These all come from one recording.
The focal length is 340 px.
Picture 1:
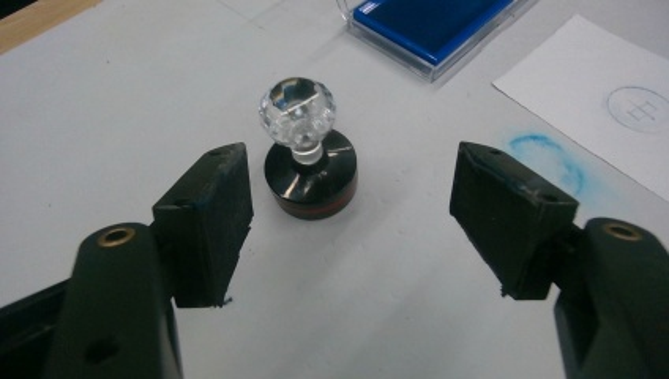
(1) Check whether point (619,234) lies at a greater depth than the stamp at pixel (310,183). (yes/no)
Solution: no
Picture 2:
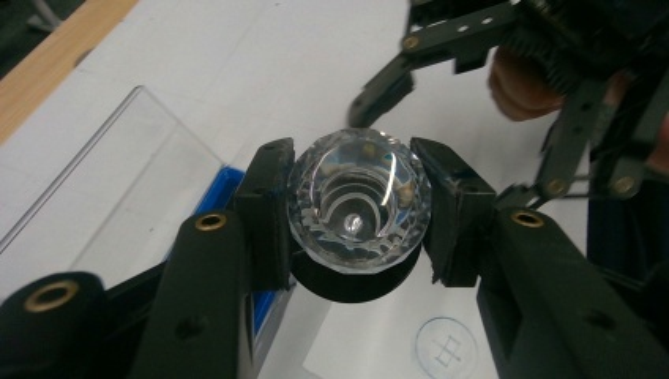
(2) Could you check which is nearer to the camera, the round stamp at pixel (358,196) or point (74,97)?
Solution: round stamp at pixel (358,196)
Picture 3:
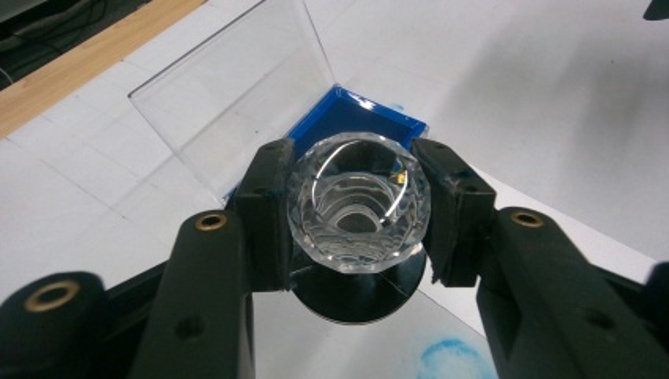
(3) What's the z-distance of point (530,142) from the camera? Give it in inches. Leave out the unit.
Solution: 10.5
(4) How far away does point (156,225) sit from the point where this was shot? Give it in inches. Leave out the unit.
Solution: 9.3
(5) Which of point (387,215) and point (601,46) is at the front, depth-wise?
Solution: point (387,215)
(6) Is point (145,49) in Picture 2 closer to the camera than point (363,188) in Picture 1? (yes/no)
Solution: no
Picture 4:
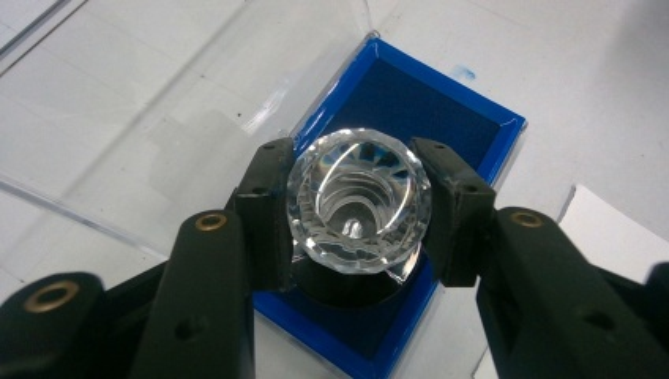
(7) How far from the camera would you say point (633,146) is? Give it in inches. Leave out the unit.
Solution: 6.7
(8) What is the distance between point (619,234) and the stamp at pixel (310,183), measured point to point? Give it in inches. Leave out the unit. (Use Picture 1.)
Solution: 5.3
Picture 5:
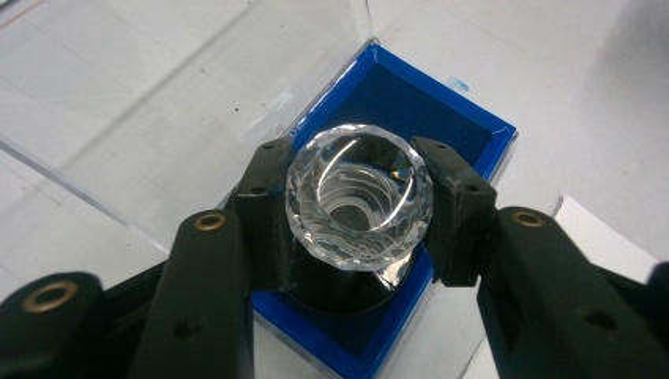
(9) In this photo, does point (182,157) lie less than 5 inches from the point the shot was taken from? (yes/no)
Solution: no
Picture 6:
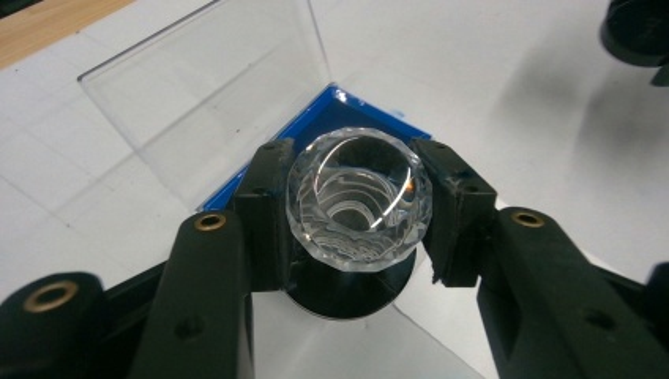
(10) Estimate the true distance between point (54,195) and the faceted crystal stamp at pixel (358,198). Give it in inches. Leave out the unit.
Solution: 8.1
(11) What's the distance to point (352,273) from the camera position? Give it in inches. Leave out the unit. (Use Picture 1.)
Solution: 7.2
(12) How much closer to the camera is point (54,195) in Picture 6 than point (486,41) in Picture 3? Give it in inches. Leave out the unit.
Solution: 5.2
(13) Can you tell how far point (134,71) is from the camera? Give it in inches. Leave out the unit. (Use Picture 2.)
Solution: 13.8
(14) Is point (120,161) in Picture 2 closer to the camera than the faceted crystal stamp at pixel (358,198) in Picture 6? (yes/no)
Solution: no
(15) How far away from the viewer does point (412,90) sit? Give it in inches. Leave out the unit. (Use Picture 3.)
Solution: 11.9
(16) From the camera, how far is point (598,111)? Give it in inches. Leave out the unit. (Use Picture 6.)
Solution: 11.2
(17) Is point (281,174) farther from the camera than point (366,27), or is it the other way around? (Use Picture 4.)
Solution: point (366,27)
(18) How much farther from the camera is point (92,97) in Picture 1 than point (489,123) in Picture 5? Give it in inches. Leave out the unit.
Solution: 4.0
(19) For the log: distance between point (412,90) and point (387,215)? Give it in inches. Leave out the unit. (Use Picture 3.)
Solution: 9.1
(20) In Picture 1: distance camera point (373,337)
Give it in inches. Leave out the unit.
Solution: 6.6
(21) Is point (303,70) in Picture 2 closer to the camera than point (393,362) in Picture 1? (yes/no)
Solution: no
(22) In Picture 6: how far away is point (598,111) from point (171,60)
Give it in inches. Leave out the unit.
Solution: 12.7
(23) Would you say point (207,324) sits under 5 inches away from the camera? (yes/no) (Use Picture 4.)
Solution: yes
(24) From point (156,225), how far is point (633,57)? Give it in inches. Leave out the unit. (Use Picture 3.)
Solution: 17.2
